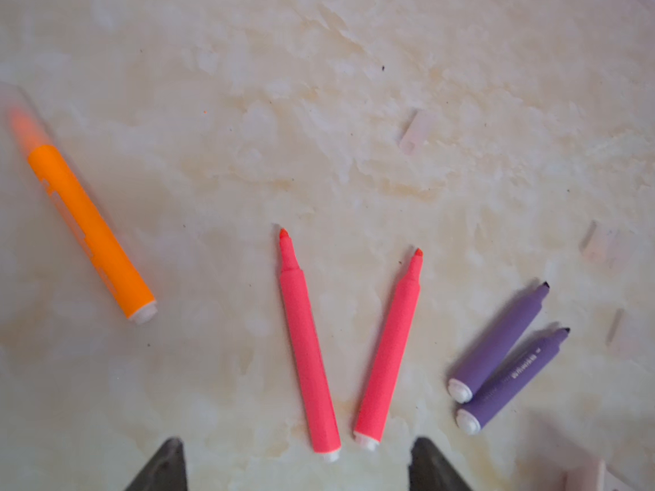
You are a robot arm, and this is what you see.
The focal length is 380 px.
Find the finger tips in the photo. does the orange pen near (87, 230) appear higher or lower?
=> higher
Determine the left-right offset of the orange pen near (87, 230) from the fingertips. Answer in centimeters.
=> left 10.1
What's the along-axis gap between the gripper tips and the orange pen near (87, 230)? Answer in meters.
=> 0.113
